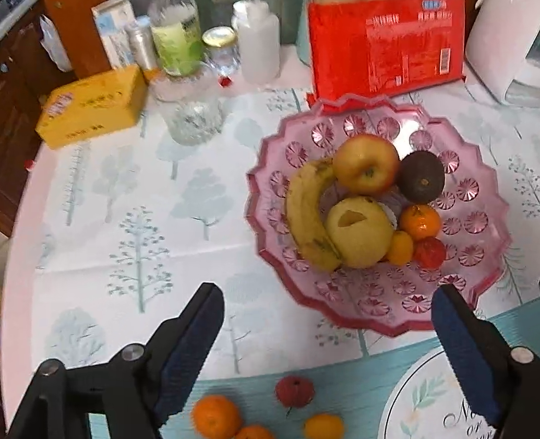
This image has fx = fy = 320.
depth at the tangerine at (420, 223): 31.0 centimeters
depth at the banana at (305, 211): 29.9 centimeters
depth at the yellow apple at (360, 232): 28.7 centimeters
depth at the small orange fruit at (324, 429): 23.9 centimeters
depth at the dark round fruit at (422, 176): 29.1 centimeters
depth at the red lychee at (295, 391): 25.5 centimeters
